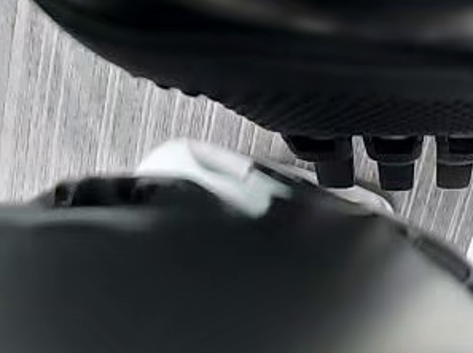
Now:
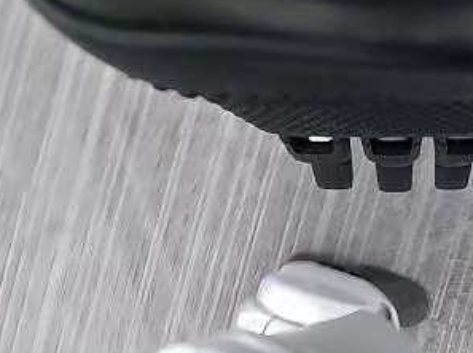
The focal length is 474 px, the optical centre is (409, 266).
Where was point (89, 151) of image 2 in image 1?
[28, 61]
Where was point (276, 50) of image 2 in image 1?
on the gripper
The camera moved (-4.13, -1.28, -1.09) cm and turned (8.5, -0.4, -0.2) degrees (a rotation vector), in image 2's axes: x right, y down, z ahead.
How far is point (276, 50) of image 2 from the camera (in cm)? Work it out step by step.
In image 1: it moves with the camera, so can't triangulate
Depth by eye ≈ 5.2 cm
